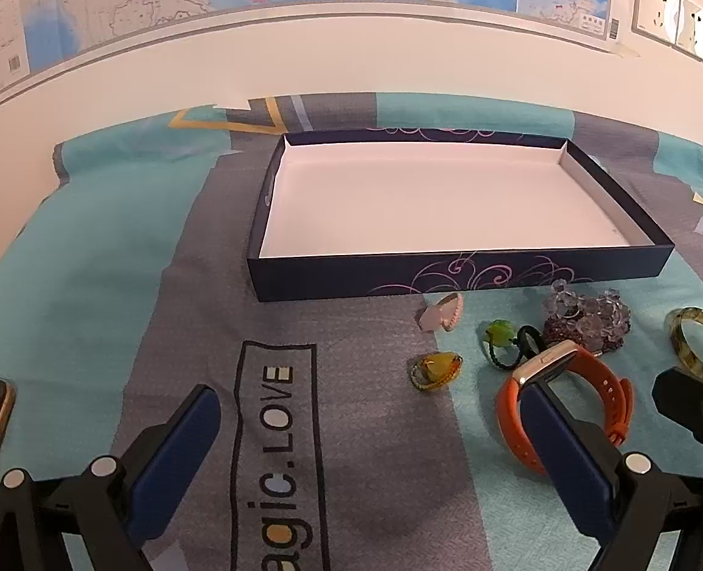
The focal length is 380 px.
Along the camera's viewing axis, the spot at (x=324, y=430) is 15.6 cm out.
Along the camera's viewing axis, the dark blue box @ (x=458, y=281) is 20.9 cm out.
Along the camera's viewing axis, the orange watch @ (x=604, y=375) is 15.1 cm out.
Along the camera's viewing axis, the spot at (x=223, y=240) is 25.3 cm out.
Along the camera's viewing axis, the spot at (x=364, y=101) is 37.5 cm out.
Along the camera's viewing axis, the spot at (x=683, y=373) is 8.5 cm out.
